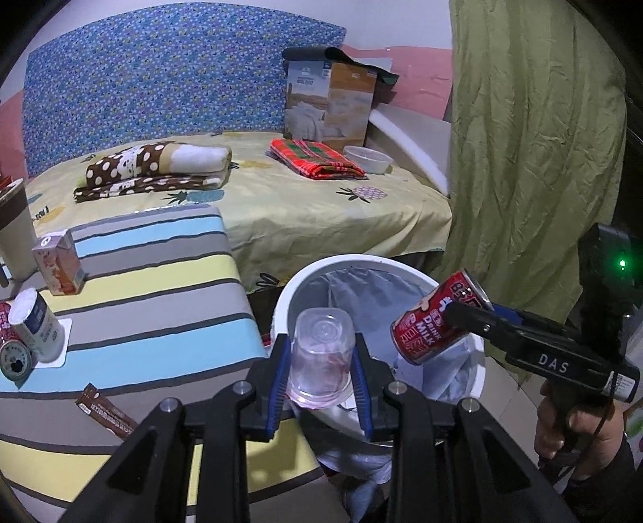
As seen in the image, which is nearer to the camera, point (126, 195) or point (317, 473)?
point (317, 473)

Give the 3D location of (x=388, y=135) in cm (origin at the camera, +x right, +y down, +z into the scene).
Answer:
(34.8, -71.2, 105.7)

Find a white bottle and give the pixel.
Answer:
(38, 326)

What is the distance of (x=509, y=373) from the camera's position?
32.82 inches

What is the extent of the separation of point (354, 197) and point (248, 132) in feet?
2.93

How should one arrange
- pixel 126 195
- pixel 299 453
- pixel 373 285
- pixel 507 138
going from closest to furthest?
pixel 299 453 → pixel 373 285 → pixel 126 195 → pixel 507 138

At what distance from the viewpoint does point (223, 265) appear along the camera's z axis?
0.28m

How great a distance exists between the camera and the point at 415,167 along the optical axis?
3.269 ft

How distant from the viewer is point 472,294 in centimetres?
16.3

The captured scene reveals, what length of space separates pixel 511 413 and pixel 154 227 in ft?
4.17

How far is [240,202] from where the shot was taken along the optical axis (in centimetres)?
55.9

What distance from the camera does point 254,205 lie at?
55.8 centimetres

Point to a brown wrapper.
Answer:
(107, 416)

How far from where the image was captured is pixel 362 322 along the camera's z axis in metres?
0.38

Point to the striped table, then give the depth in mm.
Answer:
[153,282], 232 mm

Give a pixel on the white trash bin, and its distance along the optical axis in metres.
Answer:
[322, 274], 0.306 metres

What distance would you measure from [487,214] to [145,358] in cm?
102.3

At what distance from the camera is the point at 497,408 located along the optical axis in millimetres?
689

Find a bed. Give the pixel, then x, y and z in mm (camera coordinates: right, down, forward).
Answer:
(314,209), at (-11, -169, 601)

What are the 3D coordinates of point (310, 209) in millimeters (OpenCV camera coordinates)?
(-19, -169, 597)

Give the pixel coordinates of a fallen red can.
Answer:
(12, 354)

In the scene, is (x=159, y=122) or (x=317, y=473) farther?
(x=159, y=122)

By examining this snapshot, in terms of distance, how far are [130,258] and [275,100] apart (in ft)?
4.39
